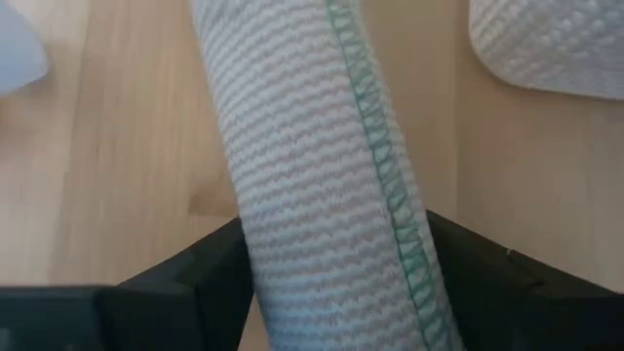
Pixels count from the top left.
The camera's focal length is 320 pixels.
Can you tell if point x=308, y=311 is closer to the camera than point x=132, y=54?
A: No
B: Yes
B
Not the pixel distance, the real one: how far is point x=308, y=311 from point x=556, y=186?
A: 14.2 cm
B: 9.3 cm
B
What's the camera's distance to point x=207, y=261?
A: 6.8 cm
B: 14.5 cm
A
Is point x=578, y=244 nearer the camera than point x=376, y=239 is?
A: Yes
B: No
B
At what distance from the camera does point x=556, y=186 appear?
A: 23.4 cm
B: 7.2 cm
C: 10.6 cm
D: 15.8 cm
C
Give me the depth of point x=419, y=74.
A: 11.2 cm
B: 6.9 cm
A
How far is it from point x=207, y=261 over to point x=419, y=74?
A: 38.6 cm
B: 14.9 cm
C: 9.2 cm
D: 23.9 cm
C
